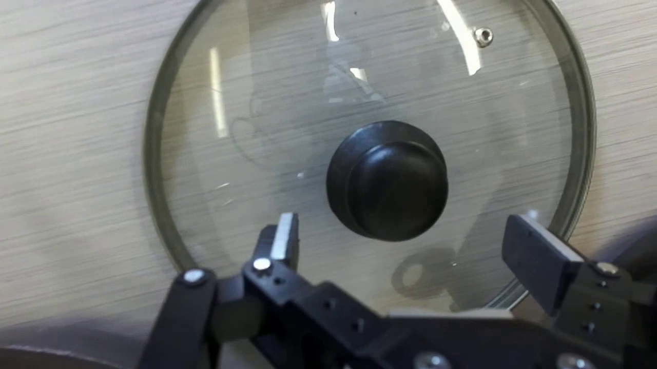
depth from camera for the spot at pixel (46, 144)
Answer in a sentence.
By my estimate, the spot at pixel (46, 144) is 20.5 cm from the camera.
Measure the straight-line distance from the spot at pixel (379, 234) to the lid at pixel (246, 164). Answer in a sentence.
Between the spot at pixel (379, 234) and the lid at pixel (246, 164), the distance is 9.0 cm.
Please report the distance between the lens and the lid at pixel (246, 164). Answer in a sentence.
The estimated depth of the lid at pixel (246, 164) from the camera is 21.6 cm.
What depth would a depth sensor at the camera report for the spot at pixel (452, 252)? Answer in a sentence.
The spot at pixel (452, 252) is at a depth of 23.7 cm.
